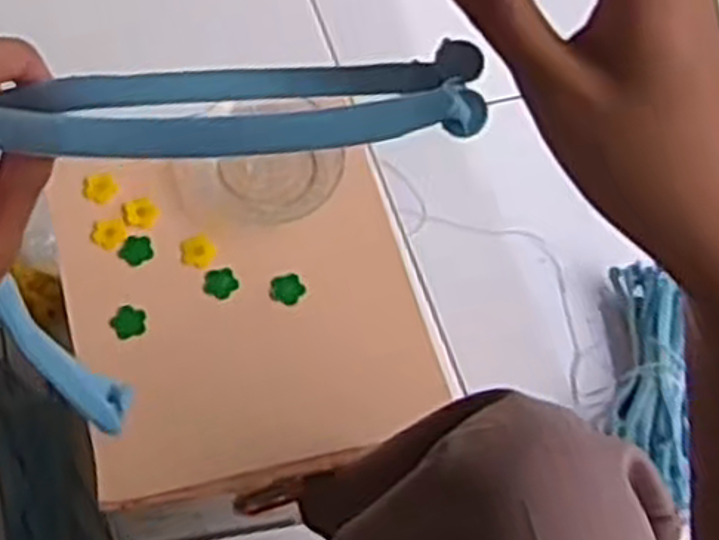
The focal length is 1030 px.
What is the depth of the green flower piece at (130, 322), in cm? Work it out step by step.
Edges: (109, 322), (146, 322)
Actual span ≈ 2.5 cm
Span in the image = 146 − 109 = 37 px
Depth = focal length × actual span / span in the image = 1030 × 2.5 / 37 = 69.6 cm
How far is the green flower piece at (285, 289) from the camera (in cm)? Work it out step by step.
Edges: (269, 290), (306, 290)
Actual span ≈ 2.6 cm
Span in the image = 306 − 269 = 37 px
Depth = focal length × actual span / span in the image = 1030 × 2.6 / 37 = 72.4 cm
